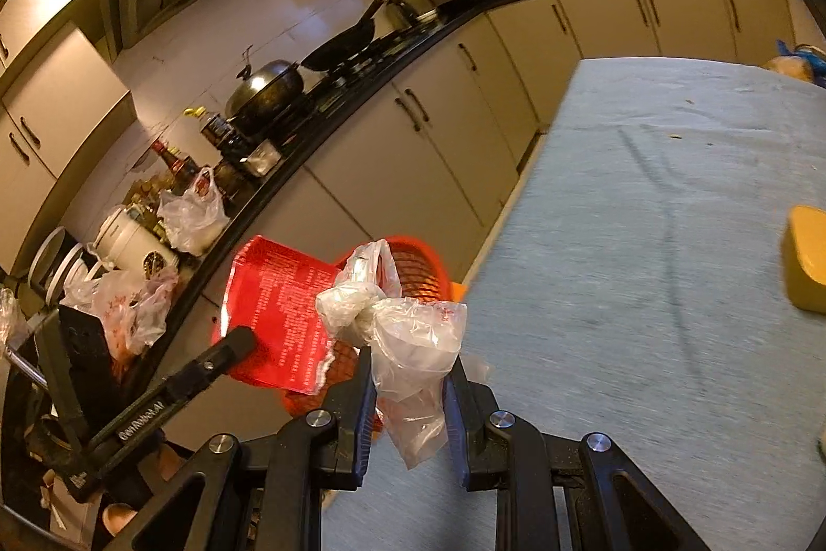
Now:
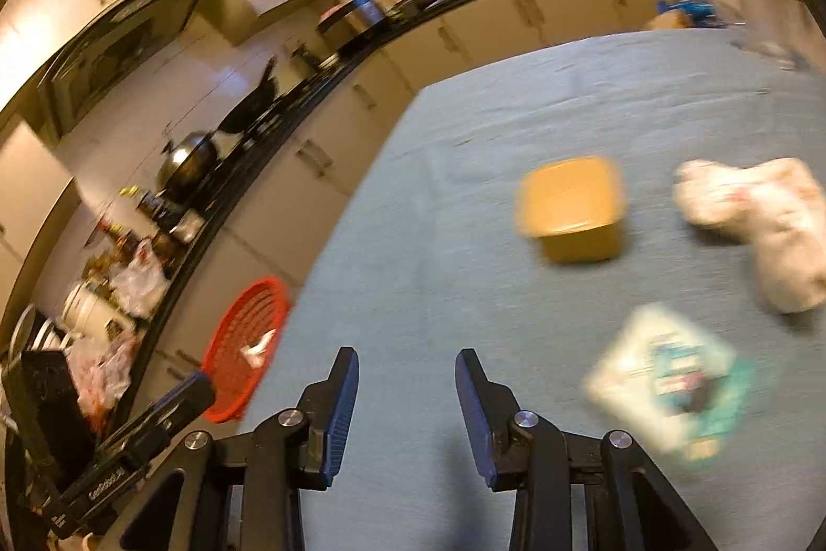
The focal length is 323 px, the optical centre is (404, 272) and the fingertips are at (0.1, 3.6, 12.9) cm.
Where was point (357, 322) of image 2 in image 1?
[578, 320]
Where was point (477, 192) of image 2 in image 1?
[709, 202]
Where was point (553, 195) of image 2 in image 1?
[820, 241]
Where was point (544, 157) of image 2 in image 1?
[763, 186]
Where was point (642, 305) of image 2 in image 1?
out of view
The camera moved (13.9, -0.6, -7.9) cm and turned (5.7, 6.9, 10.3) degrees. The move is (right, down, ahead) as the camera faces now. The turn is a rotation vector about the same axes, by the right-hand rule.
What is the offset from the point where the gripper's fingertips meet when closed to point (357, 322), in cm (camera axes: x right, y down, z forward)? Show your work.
In image 1: (578, 320)
Lens distortion: too large to triangulate
Depth by eye ≈ 26.2 cm
Right of the camera = (x - centre x) * depth / focal length = (357 - 404) * 26.2 / 323 = -3.8 cm
Down from the camera = (y - centre y) * depth / focal length = (322 - 272) * 26.2 / 323 = 4.1 cm
Offset = (right, down, depth) - fingertips = (-3.8, 4.1, 26.2) - (0.1, 3.6, 12.9) = (-3.9, 0.5, 13.3) cm
If I closed now, would that point be between the fingertips? no
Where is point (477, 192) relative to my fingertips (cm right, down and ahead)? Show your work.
In image 1: (709, 202)
Lens distortion: too large to triangulate
Depth by eye ≈ 27.1 cm
Right of the camera ≈ 6.4 cm
Down from the camera ≈ -6.9 cm
Offset = (right, down, depth) - fingertips = (6.4, -6.9, 27.1) - (0.1, 3.6, 12.9) = (6.3, -10.5, 14.2) cm
If I closed now, would that point be between the fingertips? no
